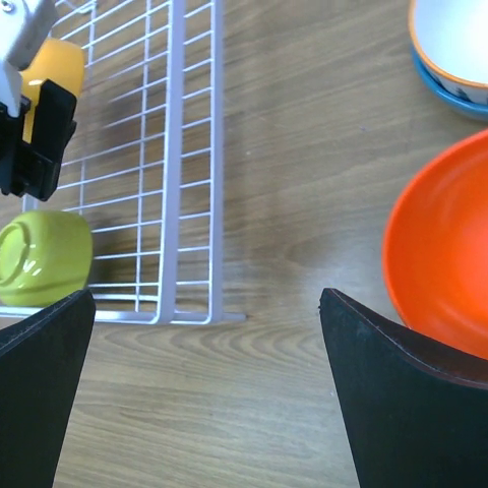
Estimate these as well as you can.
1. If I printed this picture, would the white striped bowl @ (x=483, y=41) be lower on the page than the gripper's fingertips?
No
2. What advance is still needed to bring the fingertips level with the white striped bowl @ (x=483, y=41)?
~5.4 inches
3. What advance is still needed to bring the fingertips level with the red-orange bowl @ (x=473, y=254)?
~1.6 inches
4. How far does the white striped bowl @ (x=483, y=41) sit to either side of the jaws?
5.8 inches to the right
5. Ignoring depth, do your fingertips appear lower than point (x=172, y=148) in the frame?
Yes
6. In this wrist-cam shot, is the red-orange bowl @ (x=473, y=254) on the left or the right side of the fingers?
Right
